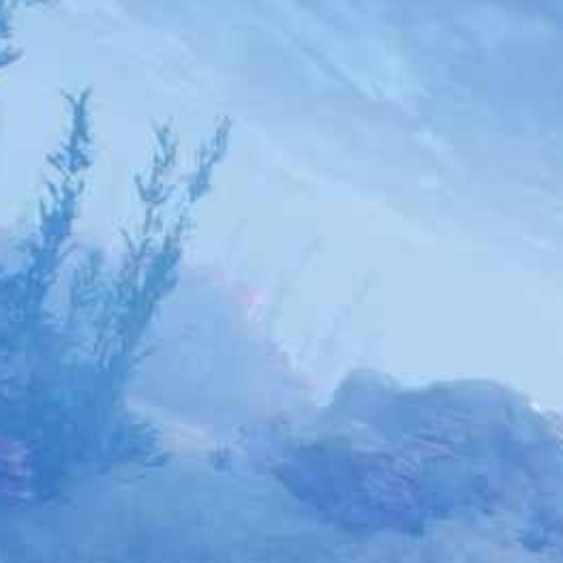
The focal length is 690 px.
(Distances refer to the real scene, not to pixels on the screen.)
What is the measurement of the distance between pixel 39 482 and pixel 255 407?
426 inches

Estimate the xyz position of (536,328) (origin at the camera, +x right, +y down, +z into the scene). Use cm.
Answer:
(2626, 550, 7320)

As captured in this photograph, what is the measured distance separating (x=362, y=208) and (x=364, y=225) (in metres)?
7.16

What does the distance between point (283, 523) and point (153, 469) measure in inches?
126

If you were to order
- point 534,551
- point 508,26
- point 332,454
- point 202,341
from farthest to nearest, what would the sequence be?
point 202,341 → point 508,26 → point 332,454 → point 534,551

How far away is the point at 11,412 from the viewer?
1269 cm

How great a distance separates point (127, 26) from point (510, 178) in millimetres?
18421

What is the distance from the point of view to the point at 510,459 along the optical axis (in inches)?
551

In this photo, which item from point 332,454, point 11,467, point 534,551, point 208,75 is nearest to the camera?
point 11,467

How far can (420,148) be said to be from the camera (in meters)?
31.8

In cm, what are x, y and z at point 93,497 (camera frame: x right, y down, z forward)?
(-343, 390, 1171)

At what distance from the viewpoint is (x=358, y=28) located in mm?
23131

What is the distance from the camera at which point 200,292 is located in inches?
1012

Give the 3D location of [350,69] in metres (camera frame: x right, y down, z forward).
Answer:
(2.32, -7.05, 26.70)

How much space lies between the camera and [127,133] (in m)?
70.0

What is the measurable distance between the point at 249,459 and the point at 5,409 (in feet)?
21.7

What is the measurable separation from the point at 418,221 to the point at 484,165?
17.1 meters

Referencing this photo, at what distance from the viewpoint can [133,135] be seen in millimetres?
69424

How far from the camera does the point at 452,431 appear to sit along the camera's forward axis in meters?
13.9

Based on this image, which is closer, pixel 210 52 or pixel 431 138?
pixel 431 138

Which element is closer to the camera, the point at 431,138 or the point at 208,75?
the point at 431,138

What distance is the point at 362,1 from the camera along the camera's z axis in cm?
2127

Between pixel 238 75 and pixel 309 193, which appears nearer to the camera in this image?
pixel 238 75
